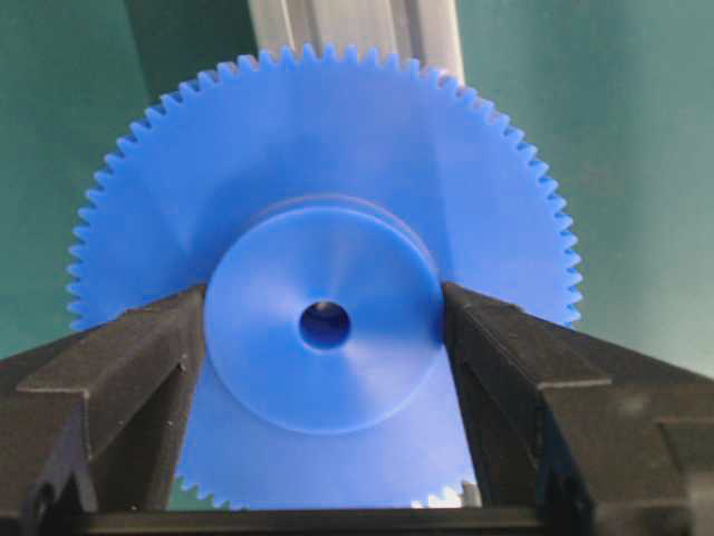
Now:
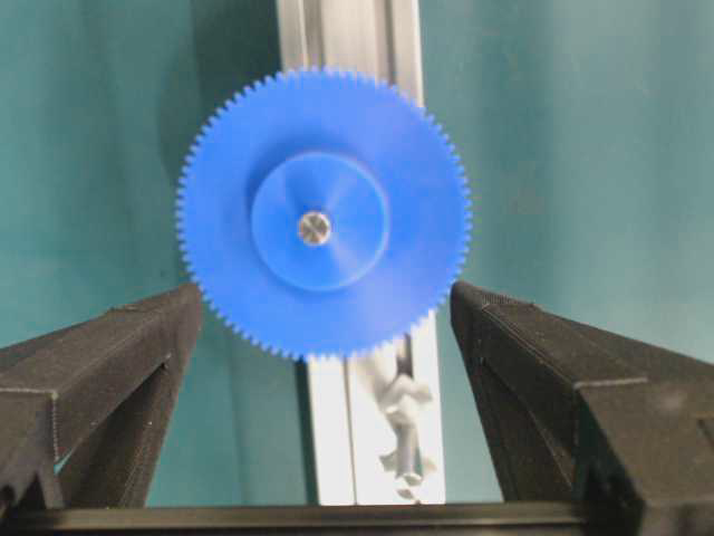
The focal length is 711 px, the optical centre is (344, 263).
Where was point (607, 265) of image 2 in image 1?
out of view
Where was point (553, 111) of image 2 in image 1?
[649, 54]
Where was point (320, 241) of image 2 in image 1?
hidden
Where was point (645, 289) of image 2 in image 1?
out of view
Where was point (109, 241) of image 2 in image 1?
[55, 284]
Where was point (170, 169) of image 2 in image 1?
hidden
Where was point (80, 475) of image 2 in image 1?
on the gripper
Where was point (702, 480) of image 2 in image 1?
on the gripper
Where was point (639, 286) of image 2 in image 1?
out of view
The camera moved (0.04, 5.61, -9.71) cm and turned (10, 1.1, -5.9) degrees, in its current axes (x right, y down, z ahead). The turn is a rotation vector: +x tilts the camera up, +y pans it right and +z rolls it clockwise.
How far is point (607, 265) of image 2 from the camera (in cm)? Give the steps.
Same point in image 1: out of view, so can't triangulate
Depth ≈ 35.2 cm
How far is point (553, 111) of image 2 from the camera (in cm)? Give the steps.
Same point in image 1: (649, 54)
Lens distortion: small
Without the rotation = (649, 54) rotated by (-10, -1.1, 5.9) degrees = (637, 214)
Parallax in y = 214 - 111 = 103 px
Pixels from centre = 214 - 263 = -49 px
Depth = (focal length * move down - pixels from centre * move ahead) / parallax = (711 * 5.61 - (-49) * (-9.71)) / 103 = (3988.71 - 475.79) / 103 = 3512.92 / 103 = 34.1 cm
